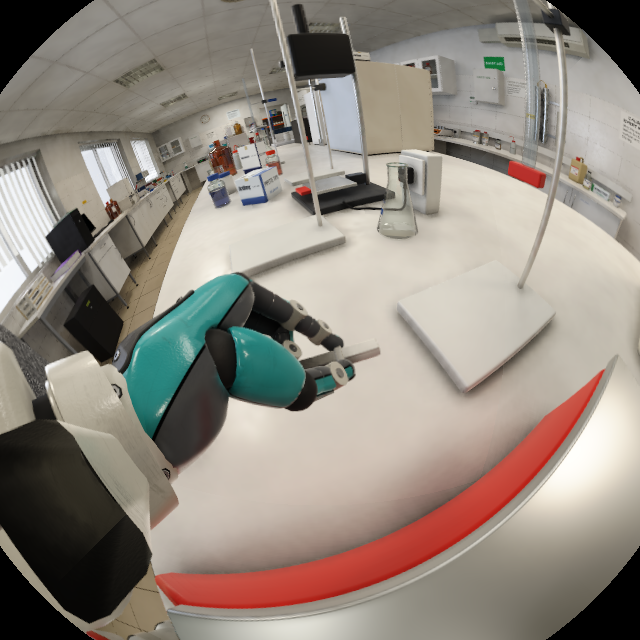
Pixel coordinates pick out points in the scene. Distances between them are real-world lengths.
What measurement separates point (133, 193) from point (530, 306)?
183.79 inches

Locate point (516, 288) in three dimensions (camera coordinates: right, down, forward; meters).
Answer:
(0.292, -0.047, 0.263)

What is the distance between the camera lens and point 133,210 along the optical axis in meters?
2.439

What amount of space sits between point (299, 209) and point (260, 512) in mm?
645

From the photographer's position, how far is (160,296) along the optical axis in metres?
0.431

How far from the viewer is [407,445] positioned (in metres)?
0.186

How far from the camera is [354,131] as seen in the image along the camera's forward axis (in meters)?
1.012

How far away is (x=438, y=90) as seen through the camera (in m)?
1.716

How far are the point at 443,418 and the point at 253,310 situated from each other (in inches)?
8.07

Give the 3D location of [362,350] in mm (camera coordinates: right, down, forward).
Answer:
(20, 15, 112)

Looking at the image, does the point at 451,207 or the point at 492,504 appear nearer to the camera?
the point at 492,504

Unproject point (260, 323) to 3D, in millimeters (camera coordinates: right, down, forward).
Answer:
(-26, 2, 102)

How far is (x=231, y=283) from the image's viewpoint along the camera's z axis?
0.247 feet

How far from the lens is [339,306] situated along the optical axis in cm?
32.0

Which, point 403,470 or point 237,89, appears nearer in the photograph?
point 403,470

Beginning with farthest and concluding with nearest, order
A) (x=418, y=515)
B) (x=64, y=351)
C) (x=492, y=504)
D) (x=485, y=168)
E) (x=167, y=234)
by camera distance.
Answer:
(x=167, y=234) > (x=64, y=351) > (x=485, y=168) > (x=418, y=515) > (x=492, y=504)

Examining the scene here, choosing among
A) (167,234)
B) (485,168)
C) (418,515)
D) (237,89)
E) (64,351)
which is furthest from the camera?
(237,89)

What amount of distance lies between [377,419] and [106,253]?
2.910m

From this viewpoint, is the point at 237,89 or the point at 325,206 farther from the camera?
the point at 237,89

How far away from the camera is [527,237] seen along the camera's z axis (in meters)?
0.379

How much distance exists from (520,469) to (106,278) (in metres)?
2.876

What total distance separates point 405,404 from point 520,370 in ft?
0.505

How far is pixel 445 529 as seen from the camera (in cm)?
7.9
